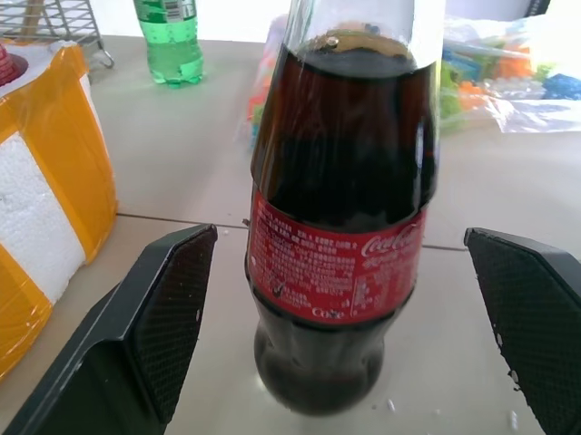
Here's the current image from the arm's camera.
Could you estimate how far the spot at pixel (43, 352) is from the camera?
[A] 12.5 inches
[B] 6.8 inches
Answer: B
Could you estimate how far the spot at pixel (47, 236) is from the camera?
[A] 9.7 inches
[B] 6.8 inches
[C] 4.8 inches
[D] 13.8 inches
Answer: B
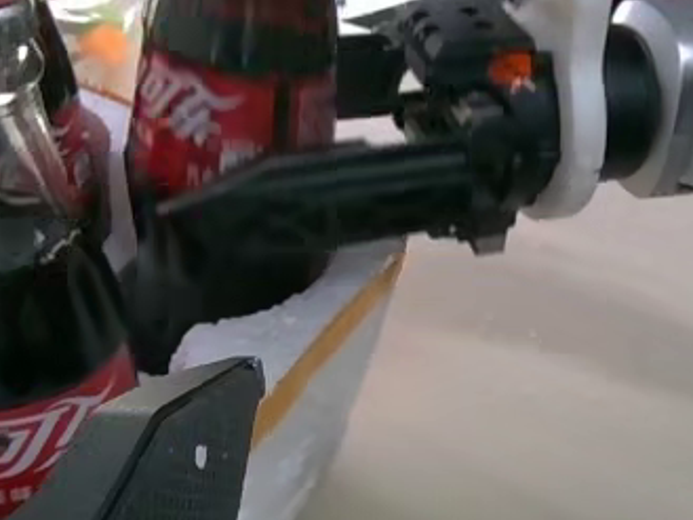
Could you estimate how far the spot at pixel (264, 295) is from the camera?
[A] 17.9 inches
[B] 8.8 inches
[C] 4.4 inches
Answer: B
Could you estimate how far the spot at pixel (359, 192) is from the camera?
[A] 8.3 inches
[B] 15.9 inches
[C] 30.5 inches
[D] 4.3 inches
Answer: A
